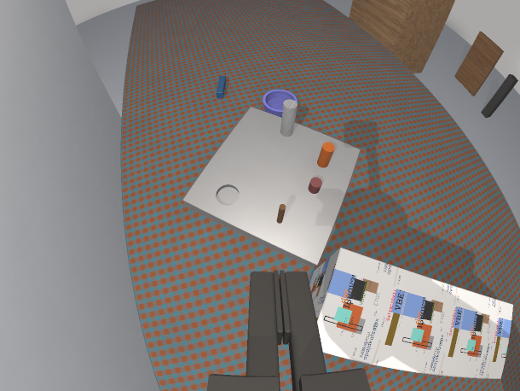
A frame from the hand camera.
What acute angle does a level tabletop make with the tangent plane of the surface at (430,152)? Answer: 0 degrees
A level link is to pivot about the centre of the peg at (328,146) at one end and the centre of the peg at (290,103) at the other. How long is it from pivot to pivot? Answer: 0.074 meters
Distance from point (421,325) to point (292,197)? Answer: 0.215 meters
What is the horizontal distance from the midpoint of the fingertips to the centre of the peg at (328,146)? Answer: 0.200 meters
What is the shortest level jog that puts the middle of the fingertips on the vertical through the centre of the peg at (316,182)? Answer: 0.155 meters
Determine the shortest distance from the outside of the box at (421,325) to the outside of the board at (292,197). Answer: 0.009 meters
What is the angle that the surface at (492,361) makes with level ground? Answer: 0 degrees
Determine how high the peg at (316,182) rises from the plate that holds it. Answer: 0.017 meters
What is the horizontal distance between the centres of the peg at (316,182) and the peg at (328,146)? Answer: 0.045 meters
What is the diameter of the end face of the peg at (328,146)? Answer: 0.017 meters
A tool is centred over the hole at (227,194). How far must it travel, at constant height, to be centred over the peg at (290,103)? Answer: 0.136 meters
